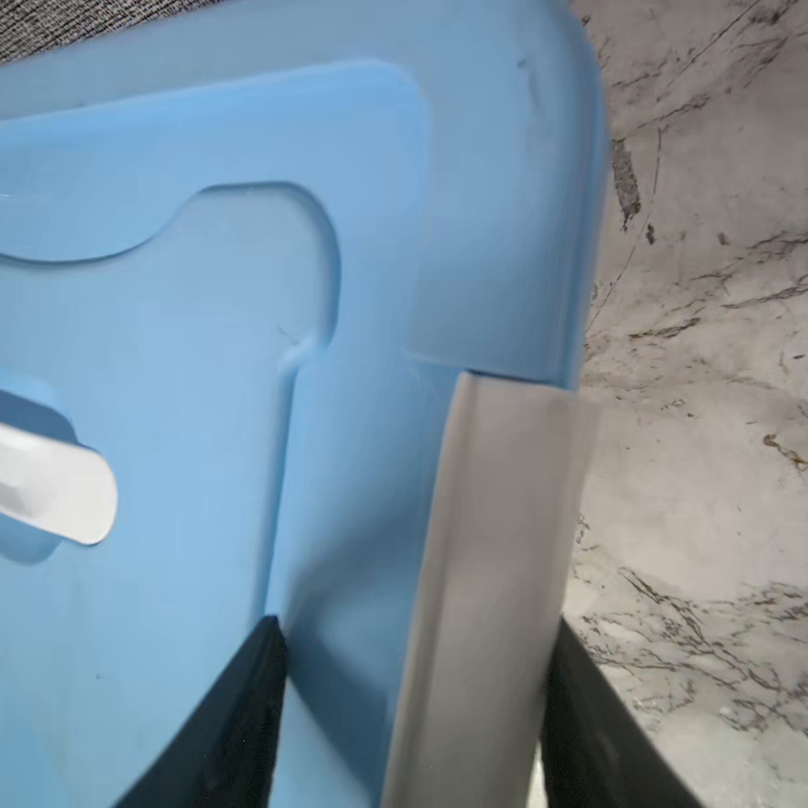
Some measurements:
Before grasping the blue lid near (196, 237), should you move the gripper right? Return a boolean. false
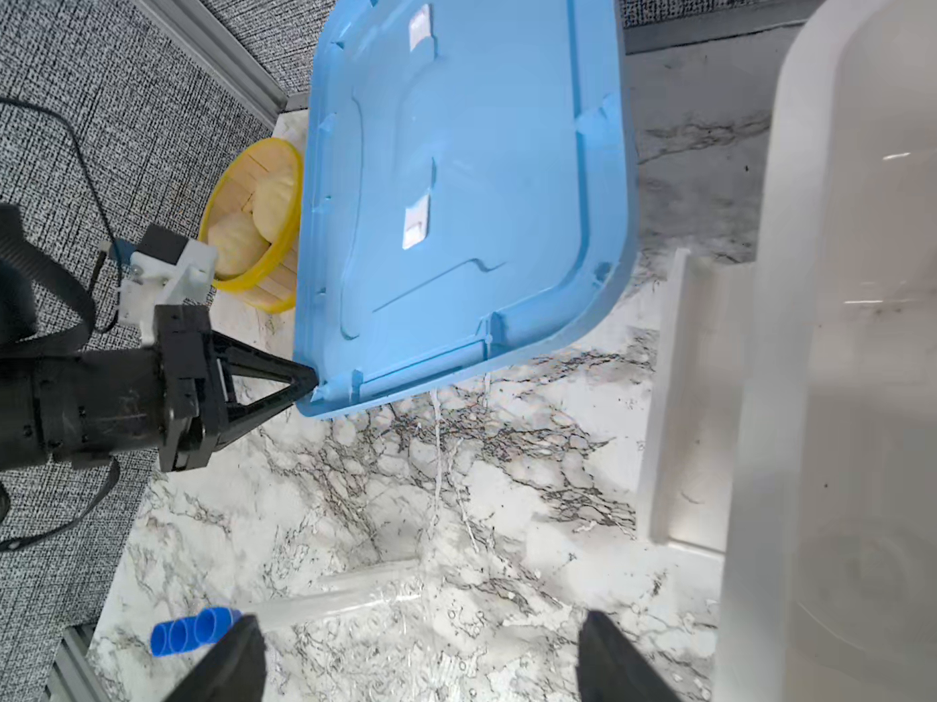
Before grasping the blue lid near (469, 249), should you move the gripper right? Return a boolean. true
